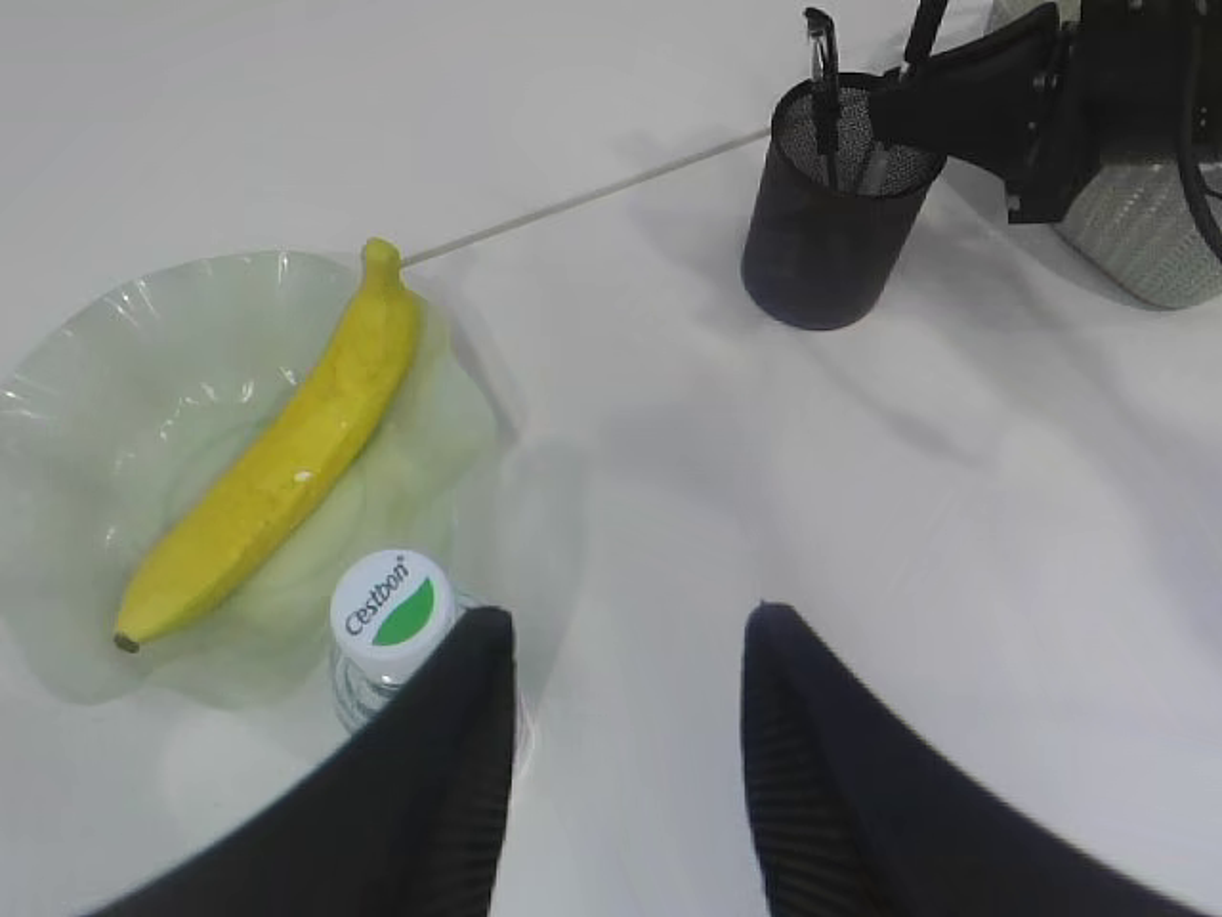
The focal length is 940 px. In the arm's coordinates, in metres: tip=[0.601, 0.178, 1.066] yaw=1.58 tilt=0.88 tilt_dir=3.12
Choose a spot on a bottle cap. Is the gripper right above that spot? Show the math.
Bottle cap: at (398, 608)
Where the gripper would land: (583, 870)
Error right in the picture ≈ -0.054 m
Error up in the picture ≈ 0.047 m
Picture right, in the arm's axes = (cos(yaw), sin(yaw)) = (cos(1.58), sin(1.58)) = (-0.009, 1.000)
Picture up, in the arm's axes = (-sin(yaw), cos(yaw)) = (-1.000, -0.009)
Move = error right × picture right + error up × picture up = -0.054 × (-0.009, 1.000) + 0.047 × (-1.000, -0.009) = (-0.047, -0.054) m
Target = tip + move = (0.601, 0.178) + (-0.047, -0.054) = (0.554, 0.124) m
Length of the move = √((-0.047)² + (-0.054)²) = 0.072 m
Lined up (within 0.02 m)? 0.072 ≥ 0.02, so no
